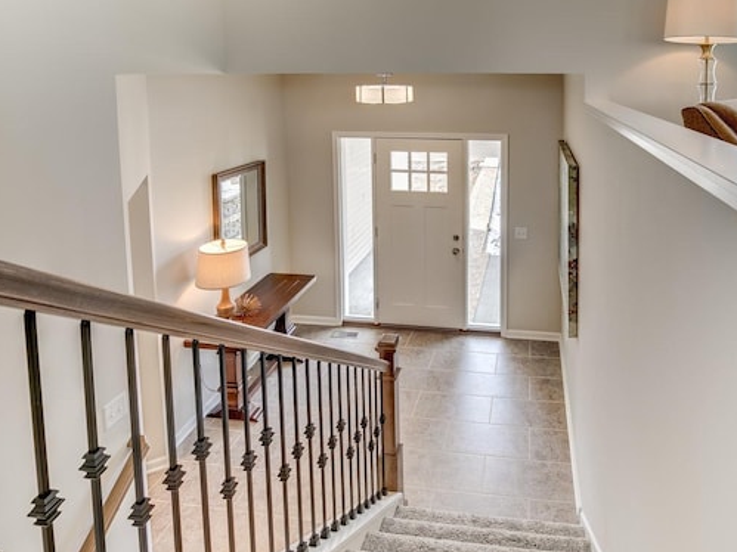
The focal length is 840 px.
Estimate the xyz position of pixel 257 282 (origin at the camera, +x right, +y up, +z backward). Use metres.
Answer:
(-0.98, -0.06, -7.44)

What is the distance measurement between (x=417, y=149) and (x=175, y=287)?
3302 millimetres

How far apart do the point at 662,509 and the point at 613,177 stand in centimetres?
152

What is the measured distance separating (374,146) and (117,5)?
4.96m

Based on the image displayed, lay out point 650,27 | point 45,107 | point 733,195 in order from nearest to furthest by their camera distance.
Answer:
point 733,195 → point 45,107 → point 650,27

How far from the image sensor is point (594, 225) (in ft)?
13.5

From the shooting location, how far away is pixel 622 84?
15.0ft

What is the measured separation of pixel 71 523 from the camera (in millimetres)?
3025

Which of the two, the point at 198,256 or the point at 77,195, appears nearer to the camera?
the point at 77,195

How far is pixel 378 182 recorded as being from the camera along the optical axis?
27.5 feet

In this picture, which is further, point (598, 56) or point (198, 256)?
point (198, 256)

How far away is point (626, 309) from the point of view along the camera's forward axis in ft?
9.75

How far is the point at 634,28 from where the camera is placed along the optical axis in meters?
4.51

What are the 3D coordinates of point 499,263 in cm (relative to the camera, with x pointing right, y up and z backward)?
(129, 12, -833)

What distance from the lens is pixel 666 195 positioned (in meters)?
2.24

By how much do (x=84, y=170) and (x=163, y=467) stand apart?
2822 millimetres

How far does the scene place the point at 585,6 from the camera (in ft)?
14.8

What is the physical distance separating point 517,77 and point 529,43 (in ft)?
10.8

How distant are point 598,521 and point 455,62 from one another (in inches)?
98.3

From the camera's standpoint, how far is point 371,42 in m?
4.74

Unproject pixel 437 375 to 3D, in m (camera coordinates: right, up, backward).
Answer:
(0.60, -0.86, -7.29)

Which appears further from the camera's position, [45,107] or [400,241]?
[400,241]

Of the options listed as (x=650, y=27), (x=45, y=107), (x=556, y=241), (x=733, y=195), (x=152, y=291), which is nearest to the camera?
(x=733, y=195)
